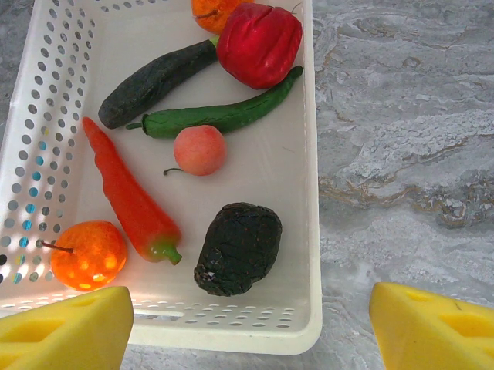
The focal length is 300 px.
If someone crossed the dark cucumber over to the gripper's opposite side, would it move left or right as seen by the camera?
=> right
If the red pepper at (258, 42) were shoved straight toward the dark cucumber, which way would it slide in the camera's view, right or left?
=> left
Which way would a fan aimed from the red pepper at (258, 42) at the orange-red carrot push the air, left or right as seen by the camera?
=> left
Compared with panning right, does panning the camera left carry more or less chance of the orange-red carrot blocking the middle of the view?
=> more
